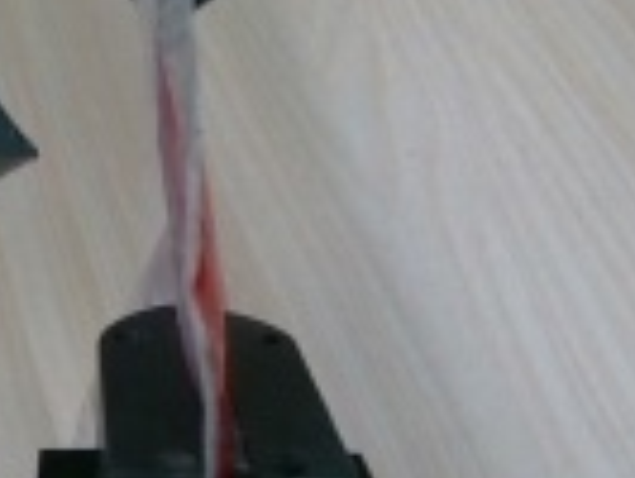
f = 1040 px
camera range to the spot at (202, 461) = 8.0 centimeters.
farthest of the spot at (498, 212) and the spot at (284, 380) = The spot at (498, 212).
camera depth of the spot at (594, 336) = 35.2 centimeters.
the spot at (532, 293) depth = 35.7 centimeters.
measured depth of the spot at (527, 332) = 35.1 centimeters.
